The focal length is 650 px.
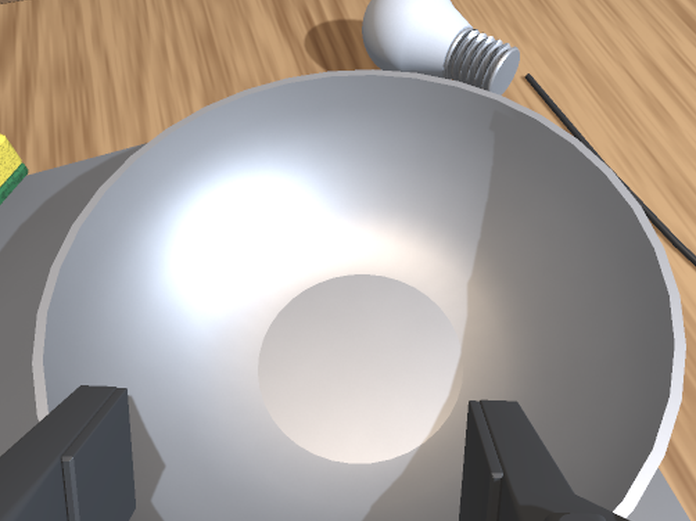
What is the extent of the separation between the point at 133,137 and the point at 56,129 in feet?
0.136

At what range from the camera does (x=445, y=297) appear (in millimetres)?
255

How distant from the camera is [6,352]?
25.7 centimetres

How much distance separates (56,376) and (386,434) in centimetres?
10.8

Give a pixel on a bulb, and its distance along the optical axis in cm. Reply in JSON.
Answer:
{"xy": [433, 38], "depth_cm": 29.7}

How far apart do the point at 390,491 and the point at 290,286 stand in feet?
0.292

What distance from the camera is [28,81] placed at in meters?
0.348

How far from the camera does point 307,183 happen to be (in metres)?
0.268

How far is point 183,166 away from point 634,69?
233mm

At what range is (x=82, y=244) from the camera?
0.701ft

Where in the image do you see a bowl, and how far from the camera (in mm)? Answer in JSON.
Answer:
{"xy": [357, 327], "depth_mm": 251}

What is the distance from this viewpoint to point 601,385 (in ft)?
0.672

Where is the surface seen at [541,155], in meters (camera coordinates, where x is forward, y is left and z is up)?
(0.235, -0.070, 0.038)

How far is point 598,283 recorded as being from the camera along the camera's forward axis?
0.221 meters

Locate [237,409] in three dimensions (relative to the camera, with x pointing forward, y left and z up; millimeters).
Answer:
(233, 39, -53)

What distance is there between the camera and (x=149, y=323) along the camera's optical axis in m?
0.234
